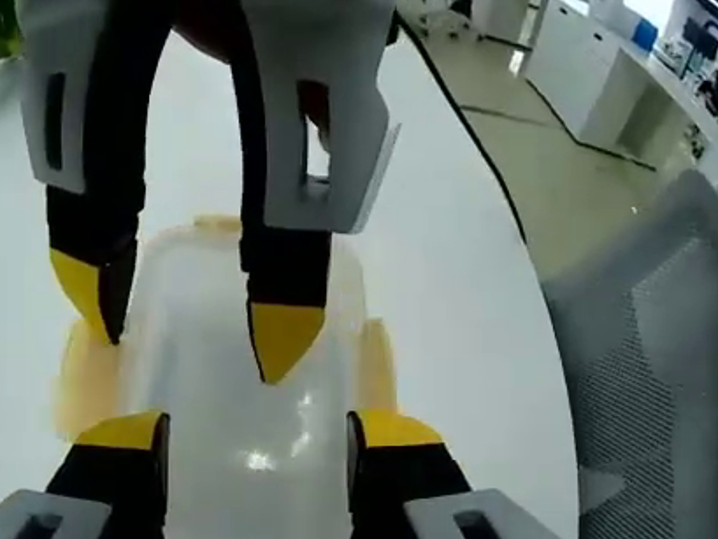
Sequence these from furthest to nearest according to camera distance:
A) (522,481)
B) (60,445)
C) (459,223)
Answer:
(459,223)
(522,481)
(60,445)

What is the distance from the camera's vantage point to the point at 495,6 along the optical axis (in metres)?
2.753

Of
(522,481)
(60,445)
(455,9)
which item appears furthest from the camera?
(455,9)

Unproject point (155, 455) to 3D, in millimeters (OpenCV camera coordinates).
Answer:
(-48, 49, 75)

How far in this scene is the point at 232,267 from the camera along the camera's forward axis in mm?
248

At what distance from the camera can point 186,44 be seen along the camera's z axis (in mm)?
428

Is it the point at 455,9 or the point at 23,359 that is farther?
the point at 455,9

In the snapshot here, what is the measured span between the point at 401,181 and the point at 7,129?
0.478 m

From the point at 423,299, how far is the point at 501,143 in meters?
2.048

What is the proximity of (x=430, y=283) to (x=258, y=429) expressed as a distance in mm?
156

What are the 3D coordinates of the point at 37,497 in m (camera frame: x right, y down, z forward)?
(-0.061, 0.051, 0.044)

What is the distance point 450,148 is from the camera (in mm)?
374

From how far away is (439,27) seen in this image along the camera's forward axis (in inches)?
116.16

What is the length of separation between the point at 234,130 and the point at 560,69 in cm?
281.3

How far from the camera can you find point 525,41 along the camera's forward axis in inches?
118.94

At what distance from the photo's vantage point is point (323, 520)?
17.3 centimetres

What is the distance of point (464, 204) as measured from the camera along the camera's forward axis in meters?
0.328

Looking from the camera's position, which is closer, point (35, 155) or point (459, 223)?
point (35, 155)

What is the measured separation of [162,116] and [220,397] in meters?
0.296

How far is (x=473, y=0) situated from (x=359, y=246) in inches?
149.34

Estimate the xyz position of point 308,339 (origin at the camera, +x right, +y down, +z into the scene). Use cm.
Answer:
(-1.5, 2.1, 10.9)

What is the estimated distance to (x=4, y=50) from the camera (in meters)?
0.271

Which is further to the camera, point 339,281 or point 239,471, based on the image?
point 339,281
